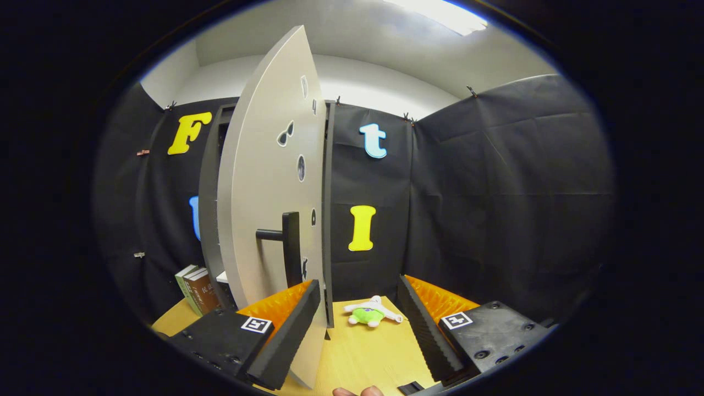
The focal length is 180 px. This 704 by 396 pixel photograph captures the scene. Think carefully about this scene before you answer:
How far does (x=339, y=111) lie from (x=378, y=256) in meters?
1.276

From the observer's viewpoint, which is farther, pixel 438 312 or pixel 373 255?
pixel 373 255

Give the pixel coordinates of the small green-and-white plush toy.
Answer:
(368, 313)

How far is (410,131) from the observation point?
1.367 m

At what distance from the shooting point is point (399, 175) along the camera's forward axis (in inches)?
51.86

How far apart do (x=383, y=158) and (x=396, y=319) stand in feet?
3.868

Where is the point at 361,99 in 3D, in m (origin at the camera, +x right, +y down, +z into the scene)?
(0.044, -1.188, 1.480)

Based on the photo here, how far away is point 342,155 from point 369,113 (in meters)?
0.506

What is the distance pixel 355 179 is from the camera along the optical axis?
3.992 feet

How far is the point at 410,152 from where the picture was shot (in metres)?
1.366

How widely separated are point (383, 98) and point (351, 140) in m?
0.890

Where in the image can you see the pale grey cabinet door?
[264, 181]

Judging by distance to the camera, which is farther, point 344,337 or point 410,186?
point 410,186

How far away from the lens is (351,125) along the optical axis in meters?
1.224

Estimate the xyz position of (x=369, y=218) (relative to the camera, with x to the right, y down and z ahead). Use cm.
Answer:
(9.1, 10.6, 123.5)

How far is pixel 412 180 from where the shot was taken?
1346 millimetres

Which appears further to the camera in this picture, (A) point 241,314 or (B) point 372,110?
(B) point 372,110

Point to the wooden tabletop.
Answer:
(363, 357)

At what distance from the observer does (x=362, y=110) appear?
4.139ft

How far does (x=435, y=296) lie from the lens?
99 millimetres
